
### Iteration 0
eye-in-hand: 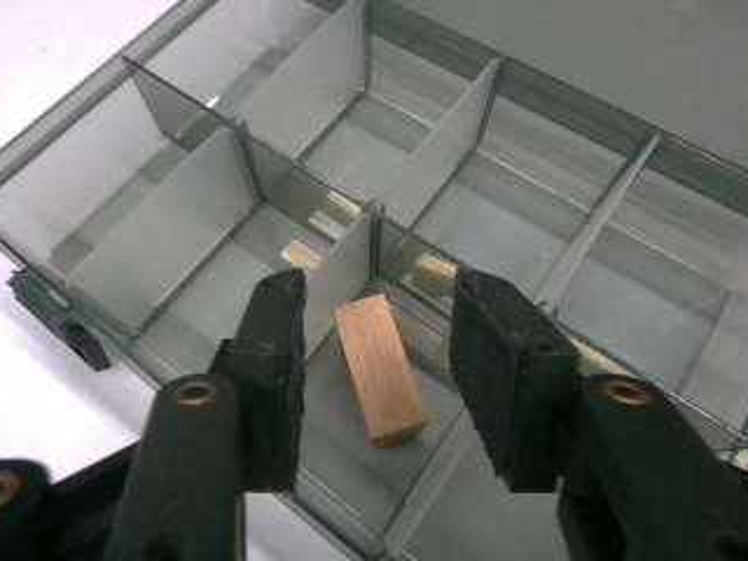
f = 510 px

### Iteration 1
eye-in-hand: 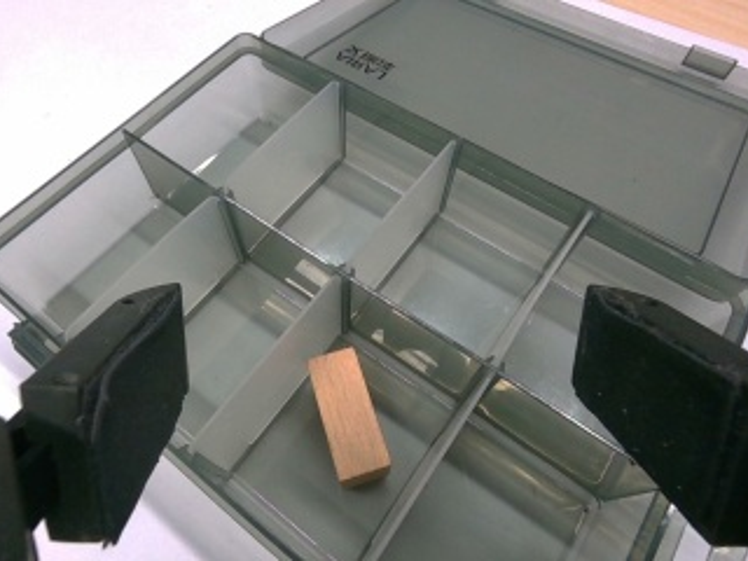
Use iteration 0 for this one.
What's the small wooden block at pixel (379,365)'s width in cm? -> 1.3
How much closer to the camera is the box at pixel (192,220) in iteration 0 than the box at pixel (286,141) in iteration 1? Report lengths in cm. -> 2.4
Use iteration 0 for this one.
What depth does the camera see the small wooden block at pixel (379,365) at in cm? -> 12.8
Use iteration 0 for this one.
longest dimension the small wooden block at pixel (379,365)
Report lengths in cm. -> 3.6
